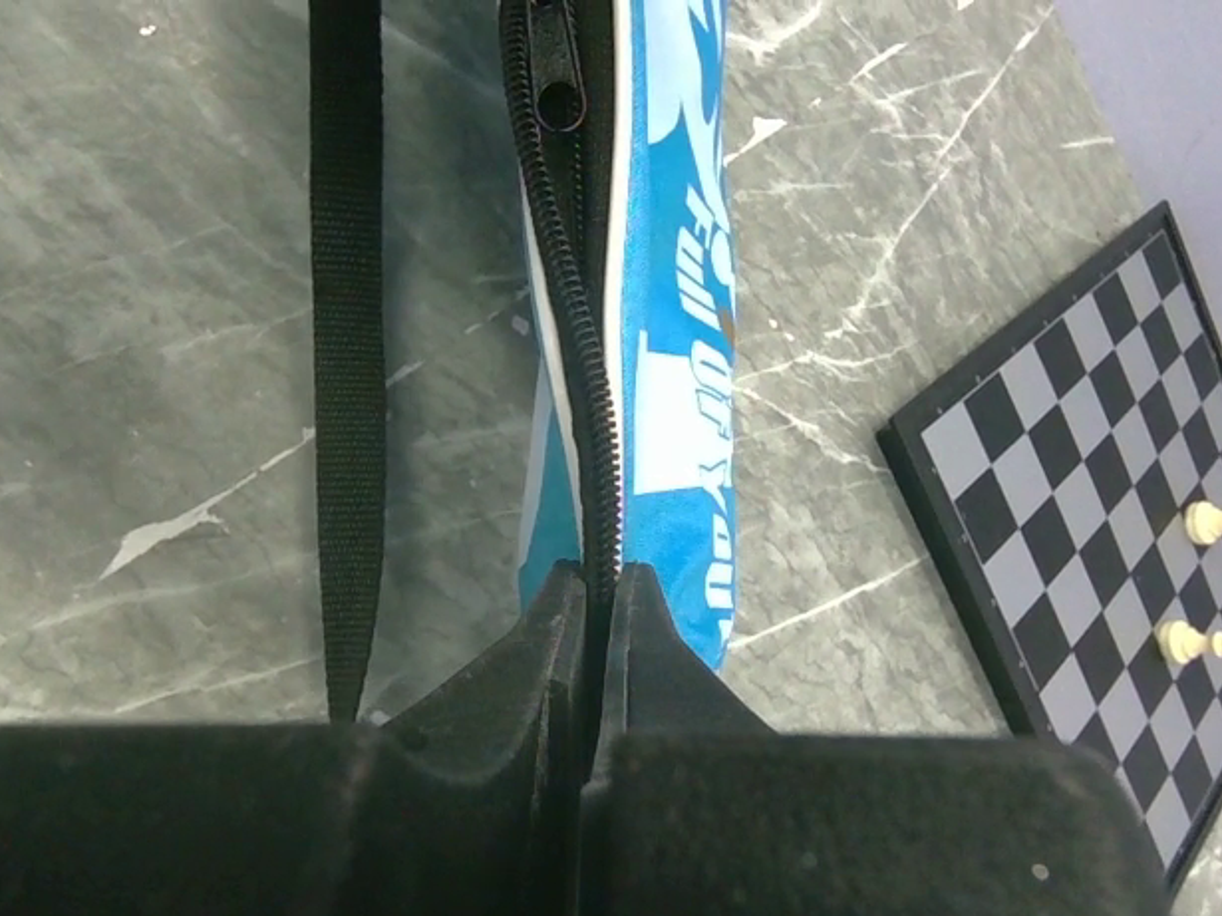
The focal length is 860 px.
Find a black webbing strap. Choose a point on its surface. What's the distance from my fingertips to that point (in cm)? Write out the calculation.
Where the fingertips would meet: at (606, 581), depth ≈ 14.9 cm
Black webbing strap: at (346, 58), depth ≈ 28.2 cm
Forward = object depth - fingertip depth = 28.2 - 14.9 = 13.3 cm
Right of the fingertips ≈ -9.0 cm
Down from the fingertips ≈ -15.5 cm
Distance = sqrt(forward^2 + right^2 + down^2) = sqrt(13.3^2 + (-9.0)^2 + (-15.5)^2) = 22.3 cm
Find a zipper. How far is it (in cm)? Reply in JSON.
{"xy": [551, 104], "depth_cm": 14.1}
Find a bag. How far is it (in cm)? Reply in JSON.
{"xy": [609, 60], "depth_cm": 14.3}
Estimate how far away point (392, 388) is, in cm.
28.4
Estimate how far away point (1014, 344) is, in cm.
43.8
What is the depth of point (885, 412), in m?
0.411
